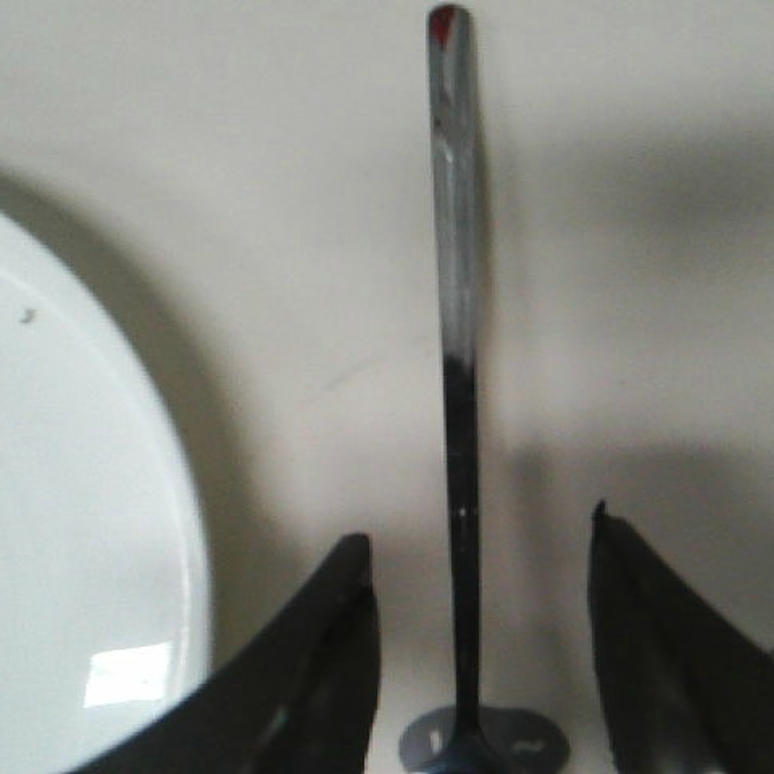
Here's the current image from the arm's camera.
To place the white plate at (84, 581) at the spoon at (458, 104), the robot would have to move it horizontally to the right in the image.
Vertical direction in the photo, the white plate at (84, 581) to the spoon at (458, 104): up.
